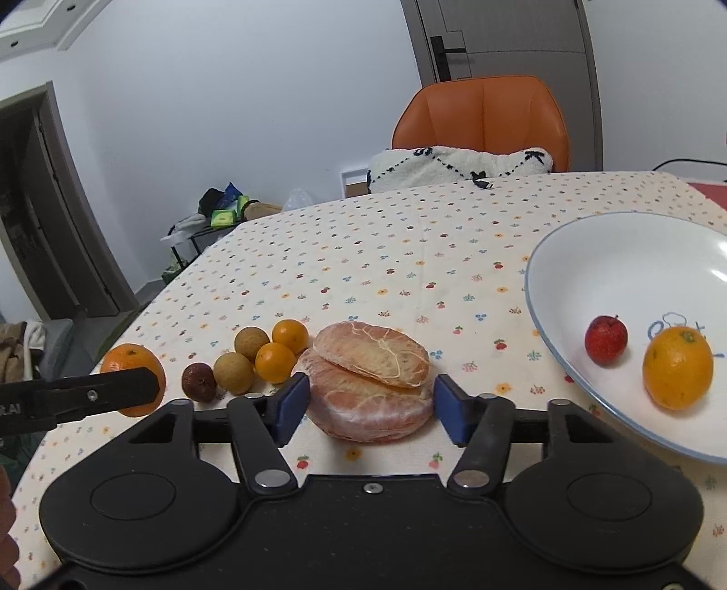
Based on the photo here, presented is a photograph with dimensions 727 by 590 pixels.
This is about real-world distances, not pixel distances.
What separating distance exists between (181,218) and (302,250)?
2.05 meters

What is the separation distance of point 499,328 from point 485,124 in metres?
0.80

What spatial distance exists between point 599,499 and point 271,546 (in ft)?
0.18

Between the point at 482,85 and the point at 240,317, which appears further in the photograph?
the point at 482,85

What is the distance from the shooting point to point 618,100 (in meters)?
1.01

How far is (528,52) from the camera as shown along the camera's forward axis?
114.9 centimetres

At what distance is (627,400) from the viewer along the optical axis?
0.12 meters

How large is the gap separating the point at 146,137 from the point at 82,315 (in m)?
2.06

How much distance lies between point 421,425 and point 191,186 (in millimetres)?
2162

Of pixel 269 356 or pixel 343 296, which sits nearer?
pixel 269 356

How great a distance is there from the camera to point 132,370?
137 mm

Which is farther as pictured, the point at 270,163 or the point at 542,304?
the point at 270,163

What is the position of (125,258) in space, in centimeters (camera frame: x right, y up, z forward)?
(-197.0, 32.9, 215.5)

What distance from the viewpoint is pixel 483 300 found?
0.22 metres

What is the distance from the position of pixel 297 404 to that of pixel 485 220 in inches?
10.98

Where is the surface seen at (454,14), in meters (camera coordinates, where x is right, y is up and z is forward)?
(0.371, 1.311, 1.107)

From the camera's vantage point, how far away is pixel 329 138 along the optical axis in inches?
62.09

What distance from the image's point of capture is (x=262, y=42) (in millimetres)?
1289

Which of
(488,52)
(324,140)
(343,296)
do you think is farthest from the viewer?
(324,140)

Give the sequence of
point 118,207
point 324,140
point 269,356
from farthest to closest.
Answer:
point 118,207
point 324,140
point 269,356

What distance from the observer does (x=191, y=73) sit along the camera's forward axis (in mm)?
1390

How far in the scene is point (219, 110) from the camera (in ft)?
5.00

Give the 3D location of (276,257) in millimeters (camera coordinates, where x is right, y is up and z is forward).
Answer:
(-110, 49, 370)
